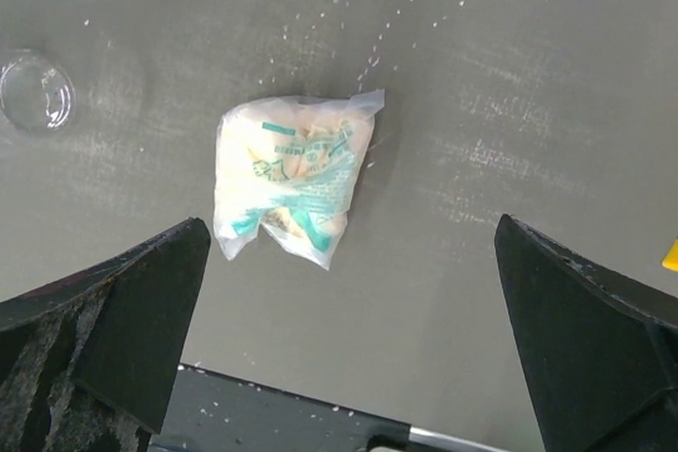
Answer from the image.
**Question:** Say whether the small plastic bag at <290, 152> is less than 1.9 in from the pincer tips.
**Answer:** no

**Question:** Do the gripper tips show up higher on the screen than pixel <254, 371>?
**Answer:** yes

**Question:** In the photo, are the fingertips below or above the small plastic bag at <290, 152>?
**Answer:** below

